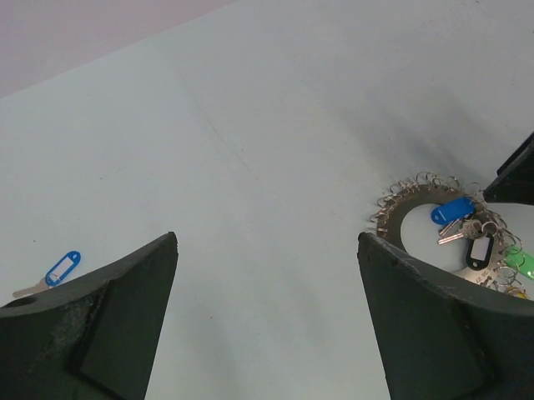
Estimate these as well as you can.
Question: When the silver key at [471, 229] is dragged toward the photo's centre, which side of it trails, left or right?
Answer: right

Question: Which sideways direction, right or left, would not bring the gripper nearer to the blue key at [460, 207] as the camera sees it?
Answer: left

